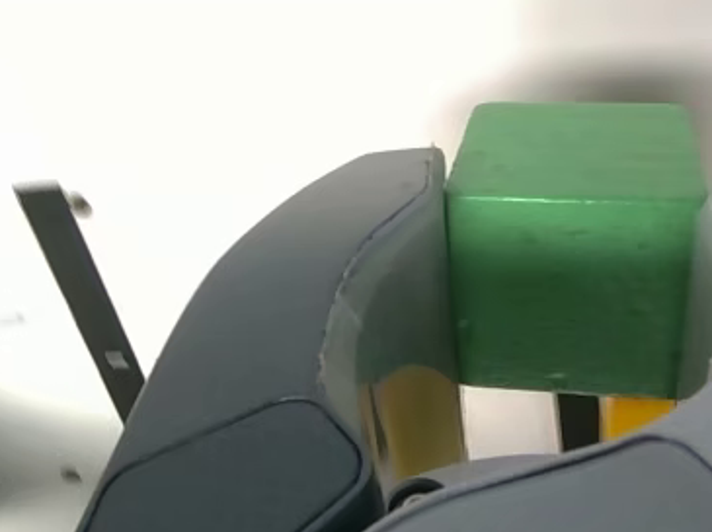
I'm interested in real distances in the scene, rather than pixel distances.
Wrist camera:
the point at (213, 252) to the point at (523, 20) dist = 143 mm
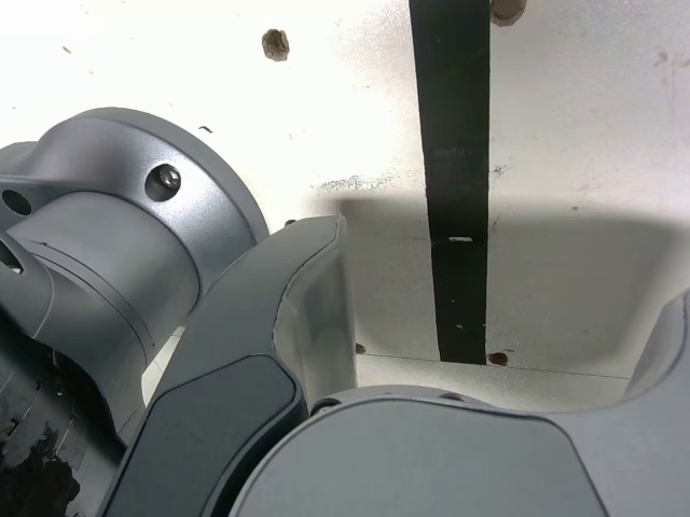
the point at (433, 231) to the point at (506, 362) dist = 74 mm
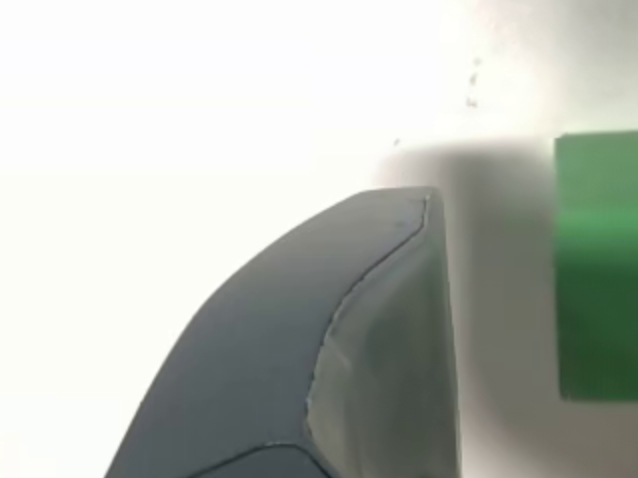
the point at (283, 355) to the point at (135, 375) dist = 146 mm
